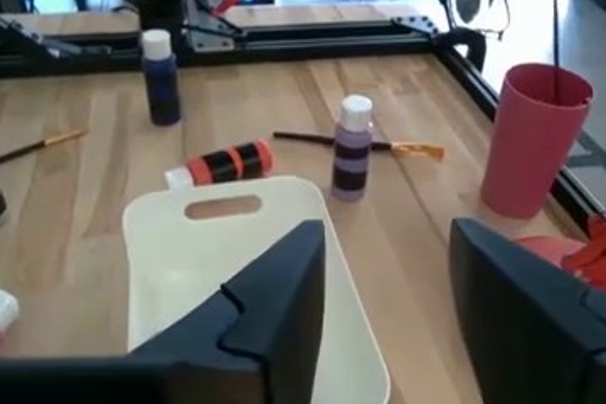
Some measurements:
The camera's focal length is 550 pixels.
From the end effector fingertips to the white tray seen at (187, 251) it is 34.4 cm.
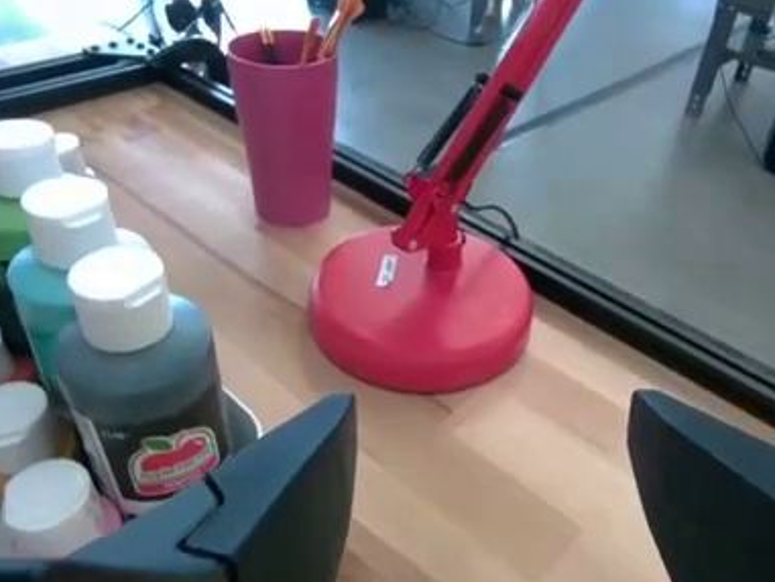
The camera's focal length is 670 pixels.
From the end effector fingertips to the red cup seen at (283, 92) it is 38.8 cm.
